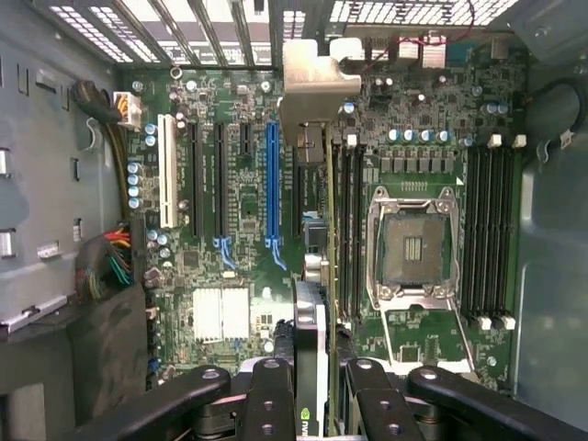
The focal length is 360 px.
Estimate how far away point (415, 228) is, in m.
0.298
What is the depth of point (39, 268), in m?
0.194
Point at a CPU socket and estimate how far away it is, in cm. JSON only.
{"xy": [411, 233], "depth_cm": 29.8}
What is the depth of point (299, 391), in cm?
12.8
